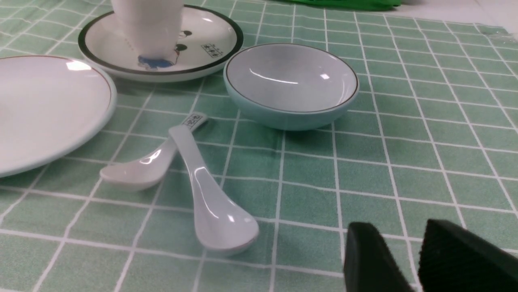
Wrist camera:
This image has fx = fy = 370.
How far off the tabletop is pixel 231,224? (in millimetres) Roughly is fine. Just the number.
17
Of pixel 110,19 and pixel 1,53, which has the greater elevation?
pixel 110,19
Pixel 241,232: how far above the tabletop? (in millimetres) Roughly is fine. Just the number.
23
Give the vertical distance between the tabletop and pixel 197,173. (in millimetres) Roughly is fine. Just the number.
17
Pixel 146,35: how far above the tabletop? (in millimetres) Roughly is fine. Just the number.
39
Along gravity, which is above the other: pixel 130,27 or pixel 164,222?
pixel 130,27
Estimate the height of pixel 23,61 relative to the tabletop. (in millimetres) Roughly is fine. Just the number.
19
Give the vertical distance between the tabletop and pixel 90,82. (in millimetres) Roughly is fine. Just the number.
15
